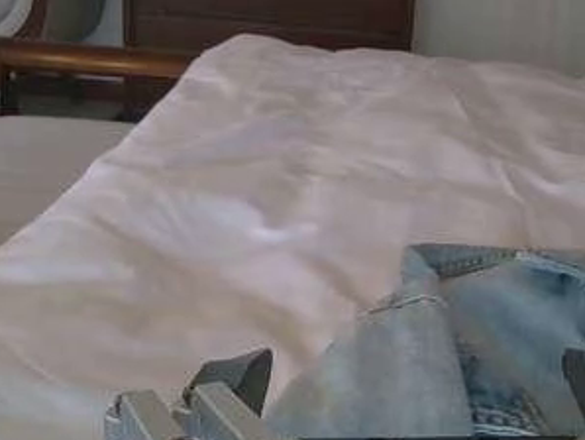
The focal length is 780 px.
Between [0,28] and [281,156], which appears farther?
[0,28]

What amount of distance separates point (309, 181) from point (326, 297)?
0.800ft

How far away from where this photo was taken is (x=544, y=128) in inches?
44.44

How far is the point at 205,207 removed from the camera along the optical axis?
71.4 centimetres

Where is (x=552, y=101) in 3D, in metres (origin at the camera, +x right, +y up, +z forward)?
(0.466, 0.213, 1.339)

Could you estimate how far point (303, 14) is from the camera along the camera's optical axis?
122.64 inches

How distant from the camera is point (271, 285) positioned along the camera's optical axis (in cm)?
60.6

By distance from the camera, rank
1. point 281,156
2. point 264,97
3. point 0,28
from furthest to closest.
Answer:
point 0,28 → point 264,97 → point 281,156

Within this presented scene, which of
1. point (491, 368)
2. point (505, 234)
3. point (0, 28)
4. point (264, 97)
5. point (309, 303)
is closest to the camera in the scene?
point (491, 368)

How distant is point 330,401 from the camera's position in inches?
14.05

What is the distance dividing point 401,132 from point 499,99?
38.9 cm

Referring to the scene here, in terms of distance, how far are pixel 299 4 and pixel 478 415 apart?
2919mm

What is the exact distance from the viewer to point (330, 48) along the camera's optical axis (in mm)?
3150

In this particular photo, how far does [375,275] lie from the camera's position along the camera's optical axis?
0.622m

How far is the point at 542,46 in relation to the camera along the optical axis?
141.71 inches

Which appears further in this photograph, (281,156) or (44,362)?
(281,156)

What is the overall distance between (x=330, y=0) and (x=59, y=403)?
285.3cm

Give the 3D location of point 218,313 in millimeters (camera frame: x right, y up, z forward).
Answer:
(-51, -66, 559)

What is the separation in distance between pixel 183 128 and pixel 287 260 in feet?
1.283

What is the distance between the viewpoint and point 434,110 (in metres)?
1.132

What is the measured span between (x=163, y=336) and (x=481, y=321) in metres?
0.204

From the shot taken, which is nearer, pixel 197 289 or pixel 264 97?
pixel 197 289

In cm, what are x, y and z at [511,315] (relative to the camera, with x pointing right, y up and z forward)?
(13.8, -6.0, 47.9)
